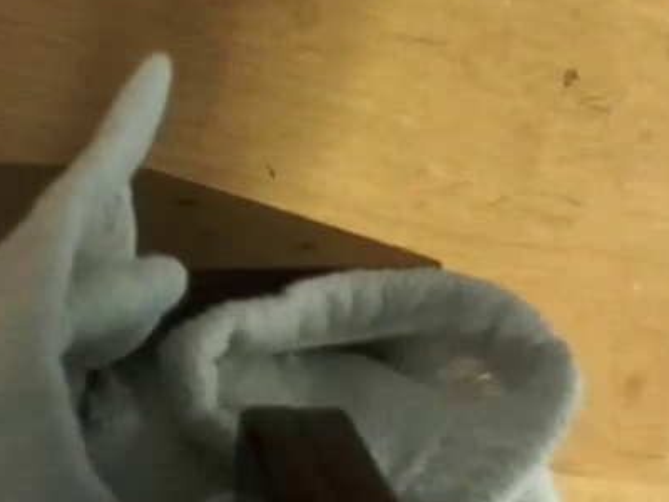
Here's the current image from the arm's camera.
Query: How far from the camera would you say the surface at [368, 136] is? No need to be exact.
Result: 36 cm
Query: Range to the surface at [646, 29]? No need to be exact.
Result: 40 cm
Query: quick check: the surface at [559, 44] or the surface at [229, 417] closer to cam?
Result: The surface at [229, 417]
